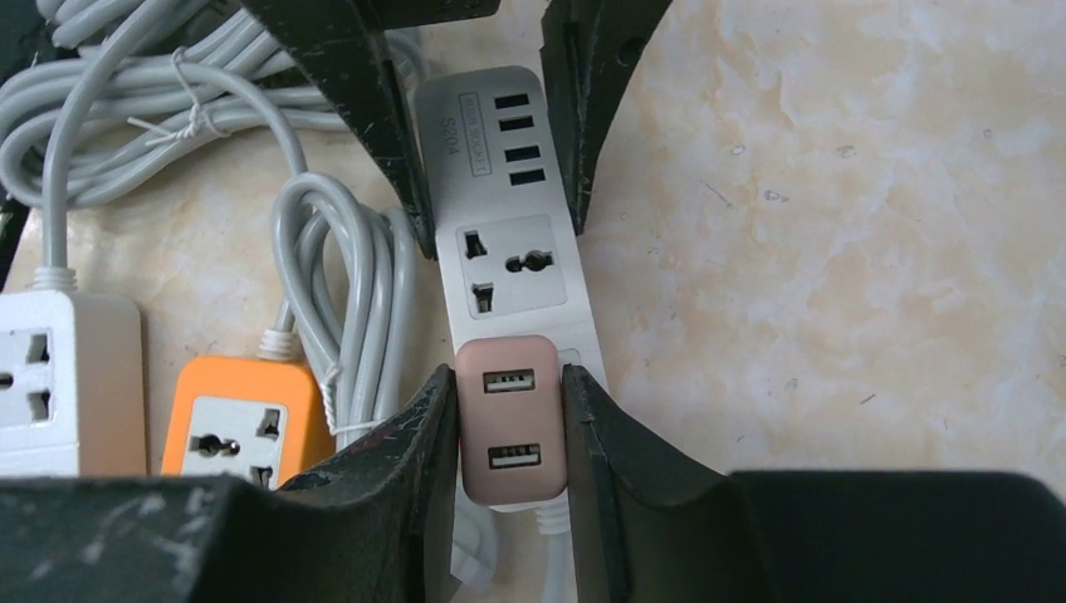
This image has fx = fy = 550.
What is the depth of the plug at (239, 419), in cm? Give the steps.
Real size ≈ 5.4 cm
Edges: (173, 411), (327, 431)
Size in the image = √((327 − 173)² + (431 − 411)²) = 155 px
Distance = focal length × real size / size in the image = 550 × 5.4 / 155 = 19.2 cm
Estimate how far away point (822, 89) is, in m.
0.236
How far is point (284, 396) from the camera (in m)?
0.189
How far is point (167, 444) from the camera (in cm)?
18.7
